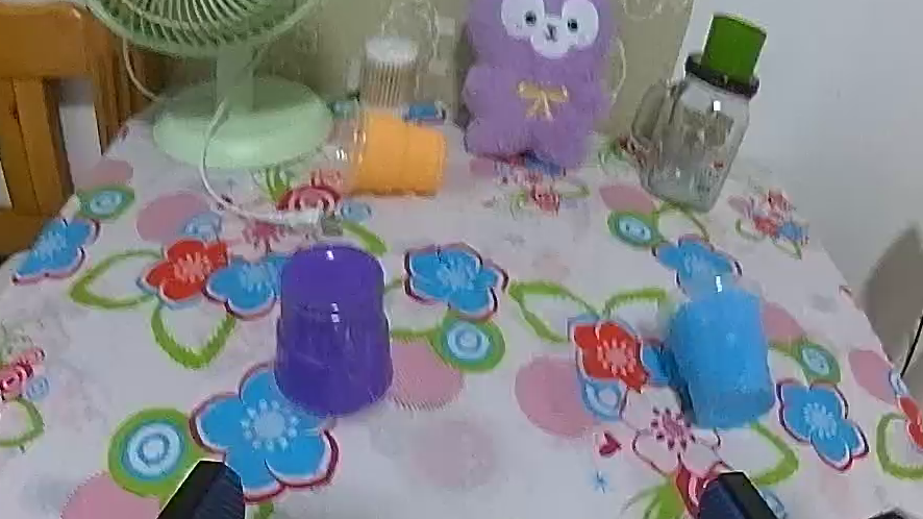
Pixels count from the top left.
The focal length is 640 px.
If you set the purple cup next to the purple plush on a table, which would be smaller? the purple cup
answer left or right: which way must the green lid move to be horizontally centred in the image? left
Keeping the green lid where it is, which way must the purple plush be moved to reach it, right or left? right
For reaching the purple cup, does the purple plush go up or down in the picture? down
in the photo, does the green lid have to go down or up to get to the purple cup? down
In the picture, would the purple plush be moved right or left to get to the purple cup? left
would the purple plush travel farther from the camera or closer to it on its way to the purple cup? closer
